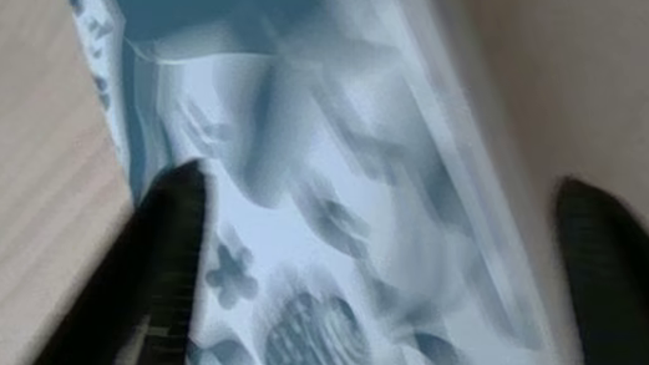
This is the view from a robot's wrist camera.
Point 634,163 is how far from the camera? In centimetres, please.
19.5 cm.

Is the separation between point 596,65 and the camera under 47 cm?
Yes.

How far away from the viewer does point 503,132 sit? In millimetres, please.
211 mm.

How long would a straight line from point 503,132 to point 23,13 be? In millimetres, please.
173 mm.

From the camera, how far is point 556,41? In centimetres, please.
20.9 cm.

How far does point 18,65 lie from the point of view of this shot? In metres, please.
0.277 m.

